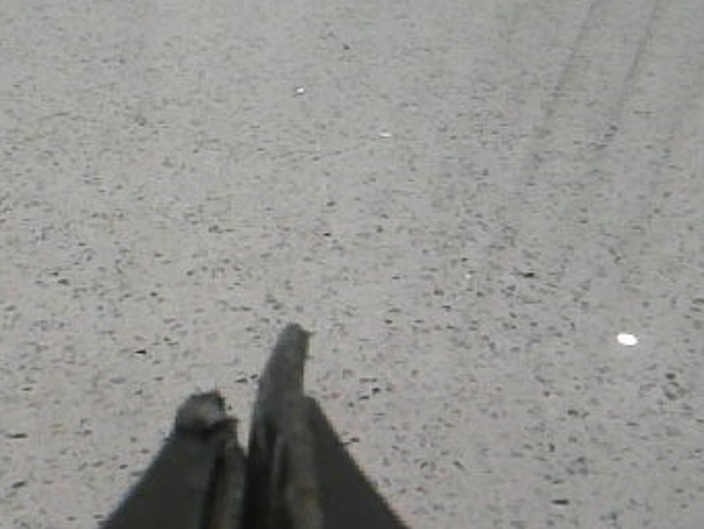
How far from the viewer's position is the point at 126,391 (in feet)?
0.747

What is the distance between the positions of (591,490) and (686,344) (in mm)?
69

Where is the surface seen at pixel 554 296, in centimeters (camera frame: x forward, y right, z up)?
(28.4, 5.5, -0.9)

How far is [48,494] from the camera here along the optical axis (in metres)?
0.197

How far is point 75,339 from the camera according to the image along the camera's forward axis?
9.53 inches

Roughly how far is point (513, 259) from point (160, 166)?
118mm

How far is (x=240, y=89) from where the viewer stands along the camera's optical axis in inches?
15.50

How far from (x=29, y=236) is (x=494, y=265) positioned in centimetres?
13.3

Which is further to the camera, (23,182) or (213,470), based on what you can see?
(23,182)

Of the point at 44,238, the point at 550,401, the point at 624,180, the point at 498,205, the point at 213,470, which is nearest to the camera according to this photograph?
the point at 213,470

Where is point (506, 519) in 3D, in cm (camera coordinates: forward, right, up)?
(20.8, 3.1, -5.1)

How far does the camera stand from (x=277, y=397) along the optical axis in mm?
117

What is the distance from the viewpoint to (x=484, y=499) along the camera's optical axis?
21.2cm

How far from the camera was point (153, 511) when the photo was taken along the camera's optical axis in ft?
0.292

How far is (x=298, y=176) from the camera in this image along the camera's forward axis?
1.091ft

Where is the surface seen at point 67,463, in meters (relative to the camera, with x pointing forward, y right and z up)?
(0.205, -0.058, -0.041)

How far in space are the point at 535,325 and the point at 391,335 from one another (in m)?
0.040

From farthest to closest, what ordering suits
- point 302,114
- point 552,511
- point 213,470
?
point 302,114 → point 552,511 → point 213,470

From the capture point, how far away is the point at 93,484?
0.660 feet

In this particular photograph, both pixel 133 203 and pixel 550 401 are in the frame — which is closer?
pixel 550 401

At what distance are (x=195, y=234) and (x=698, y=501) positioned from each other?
150 millimetres

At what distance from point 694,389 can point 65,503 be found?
0.495 feet

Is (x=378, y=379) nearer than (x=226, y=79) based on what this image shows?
Yes
